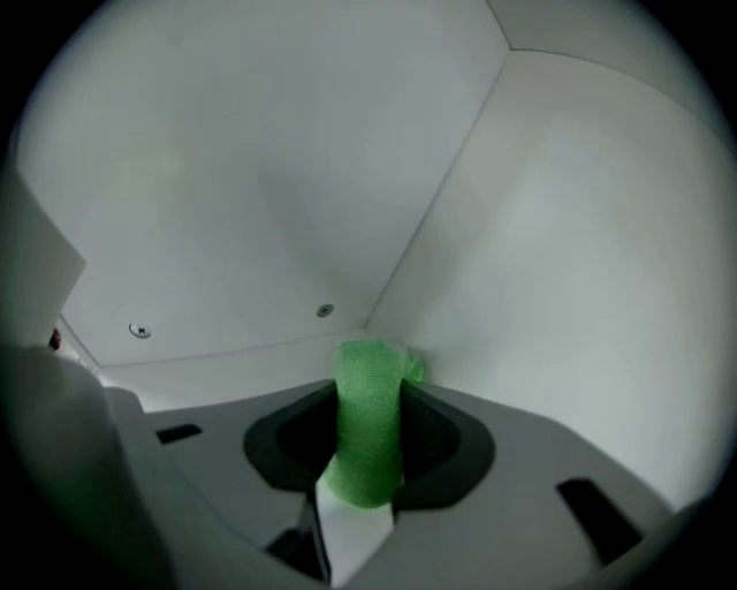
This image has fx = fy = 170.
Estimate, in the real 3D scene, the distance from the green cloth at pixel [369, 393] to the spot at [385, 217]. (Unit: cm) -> 10.8
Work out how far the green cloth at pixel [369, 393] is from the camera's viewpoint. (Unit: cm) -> 8.3
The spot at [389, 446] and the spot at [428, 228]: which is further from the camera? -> spot at [428, 228]
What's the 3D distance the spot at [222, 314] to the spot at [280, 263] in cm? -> 5.0
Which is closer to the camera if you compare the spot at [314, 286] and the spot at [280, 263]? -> spot at [280, 263]
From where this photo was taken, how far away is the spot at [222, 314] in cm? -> 9.0
